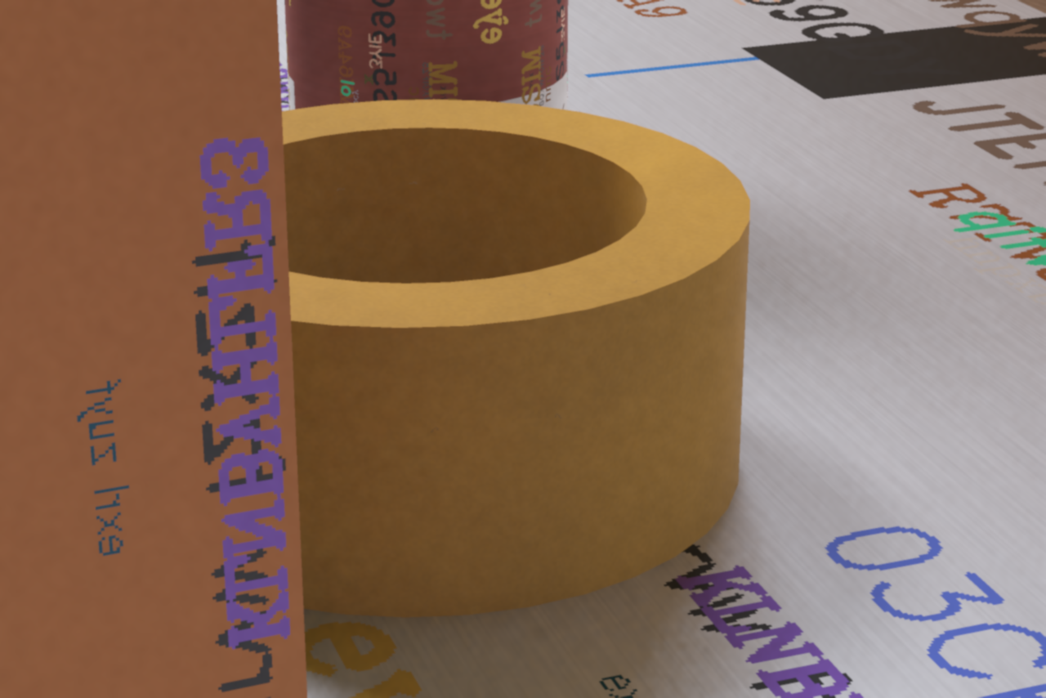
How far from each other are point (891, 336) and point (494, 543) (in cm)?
13.2

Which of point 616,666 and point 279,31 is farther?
point 279,31

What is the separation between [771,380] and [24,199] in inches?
8.92

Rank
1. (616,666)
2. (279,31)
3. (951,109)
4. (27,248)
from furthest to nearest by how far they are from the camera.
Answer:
(279,31) > (951,109) > (616,666) > (27,248)

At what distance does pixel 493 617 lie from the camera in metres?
0.347

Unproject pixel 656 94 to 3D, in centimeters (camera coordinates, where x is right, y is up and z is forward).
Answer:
(3.5, 6.6, 59.4)

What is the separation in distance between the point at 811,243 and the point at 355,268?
0.389 feet

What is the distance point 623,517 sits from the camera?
0.353 m

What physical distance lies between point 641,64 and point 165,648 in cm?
39.3

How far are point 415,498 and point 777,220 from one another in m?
0.190

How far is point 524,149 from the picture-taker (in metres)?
0.410

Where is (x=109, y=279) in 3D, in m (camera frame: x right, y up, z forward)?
(-0.042, 0.007, 0.230)

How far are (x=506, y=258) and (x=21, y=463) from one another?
0.195 m

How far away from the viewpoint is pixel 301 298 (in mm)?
338

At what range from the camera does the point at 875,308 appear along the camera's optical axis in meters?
0.460

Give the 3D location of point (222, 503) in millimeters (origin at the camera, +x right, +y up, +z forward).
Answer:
(-32, -17, 244)

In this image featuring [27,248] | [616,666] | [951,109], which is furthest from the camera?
[951,109]

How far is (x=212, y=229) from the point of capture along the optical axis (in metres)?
0.232

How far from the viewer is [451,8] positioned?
0.491 metres

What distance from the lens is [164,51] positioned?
0.223 meters

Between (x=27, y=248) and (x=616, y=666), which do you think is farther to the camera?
(x=616, y=666)

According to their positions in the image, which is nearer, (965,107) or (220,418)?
(220,418)

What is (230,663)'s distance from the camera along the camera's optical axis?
9.93 inches
